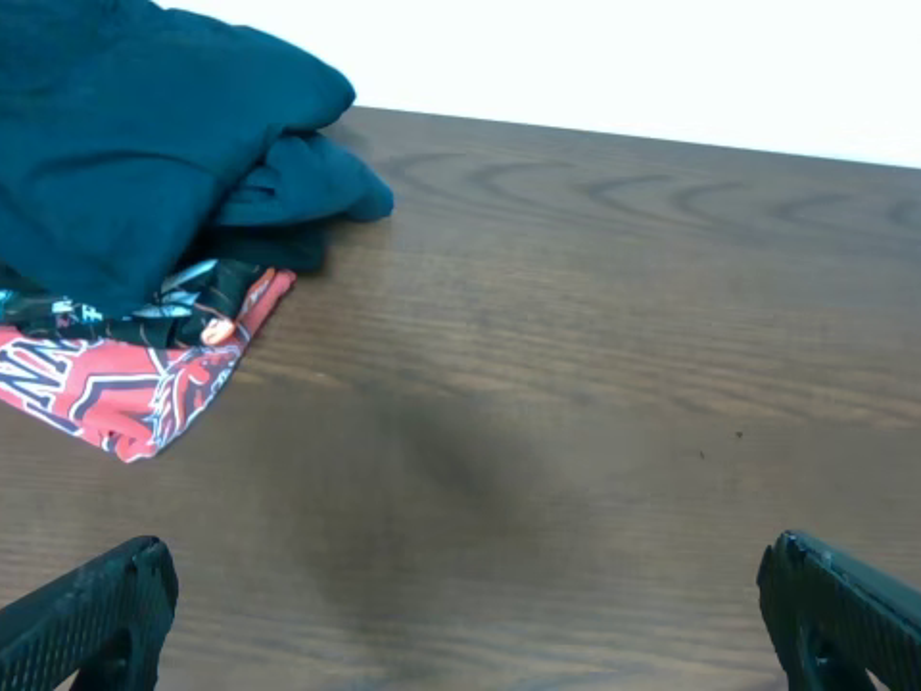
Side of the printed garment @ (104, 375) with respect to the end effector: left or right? left
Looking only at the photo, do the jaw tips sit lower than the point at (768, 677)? no
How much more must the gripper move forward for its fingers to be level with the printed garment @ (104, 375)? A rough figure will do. about 28 cm
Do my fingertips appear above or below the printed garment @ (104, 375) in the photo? below
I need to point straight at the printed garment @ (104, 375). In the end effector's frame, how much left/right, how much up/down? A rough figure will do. left: 23 cm / down: 12 cm
